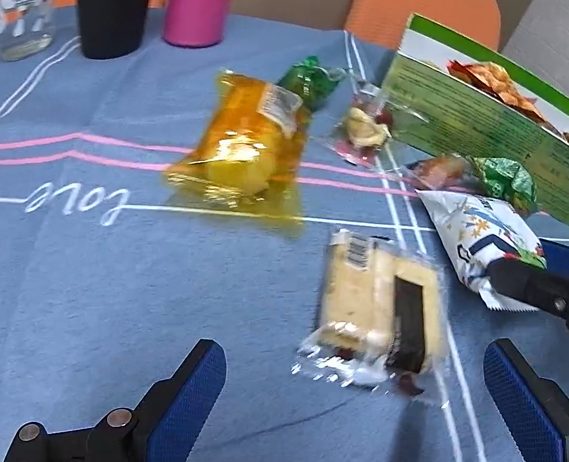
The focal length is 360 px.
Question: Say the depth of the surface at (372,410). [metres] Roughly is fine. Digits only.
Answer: 0.13

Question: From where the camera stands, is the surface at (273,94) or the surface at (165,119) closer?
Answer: surface at (273,94)

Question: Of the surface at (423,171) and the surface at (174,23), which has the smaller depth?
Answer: surface at (423,171)

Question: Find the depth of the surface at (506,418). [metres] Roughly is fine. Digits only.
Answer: 0.08

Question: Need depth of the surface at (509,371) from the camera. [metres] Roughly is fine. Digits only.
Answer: 0.08

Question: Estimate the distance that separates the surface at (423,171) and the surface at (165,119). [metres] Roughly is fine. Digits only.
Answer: 0.18

